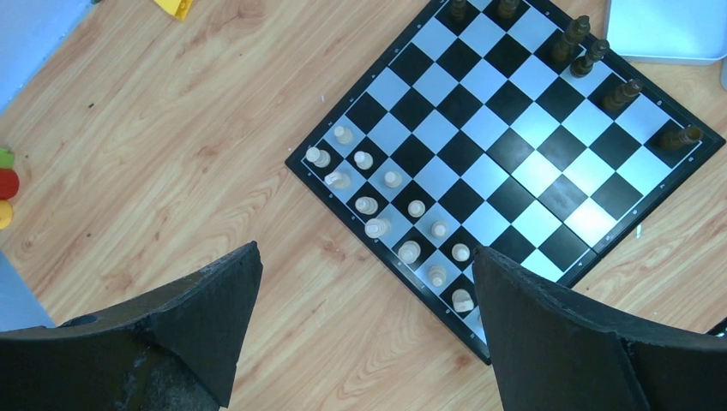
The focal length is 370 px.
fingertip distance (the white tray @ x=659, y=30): 37 centimetres
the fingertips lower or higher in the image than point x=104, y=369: higher
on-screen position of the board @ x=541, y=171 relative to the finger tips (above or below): above
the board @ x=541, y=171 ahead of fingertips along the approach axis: 16 centimetres
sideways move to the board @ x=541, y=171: right by 16 centimetres
